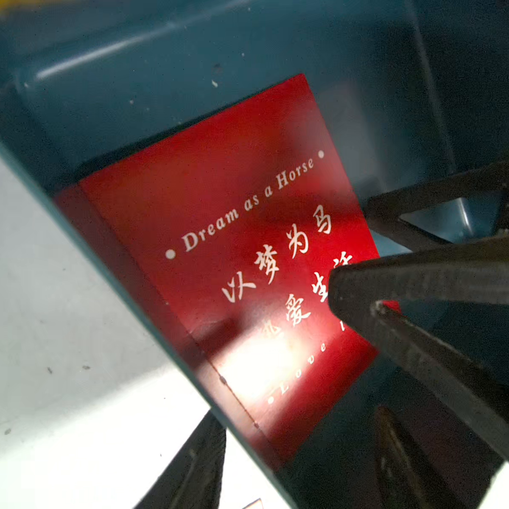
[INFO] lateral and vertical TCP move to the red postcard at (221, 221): Left: 2.8 cm / up: 4.8 cm.
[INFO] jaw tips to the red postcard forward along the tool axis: 4.4 cm.
